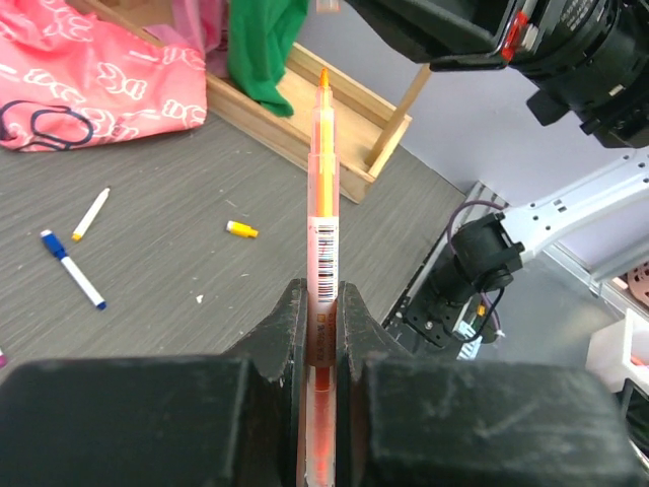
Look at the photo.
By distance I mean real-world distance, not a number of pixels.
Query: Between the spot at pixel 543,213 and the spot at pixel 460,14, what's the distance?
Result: 373 mm
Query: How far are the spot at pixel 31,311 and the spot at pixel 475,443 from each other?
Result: 475 mm
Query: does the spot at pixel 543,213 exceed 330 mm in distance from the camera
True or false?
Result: true
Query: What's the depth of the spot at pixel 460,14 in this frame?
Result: 168 mm
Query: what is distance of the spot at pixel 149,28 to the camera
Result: 623 mm
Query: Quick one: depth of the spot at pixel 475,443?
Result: 30 mm
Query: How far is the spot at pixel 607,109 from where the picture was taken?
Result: 258 mm
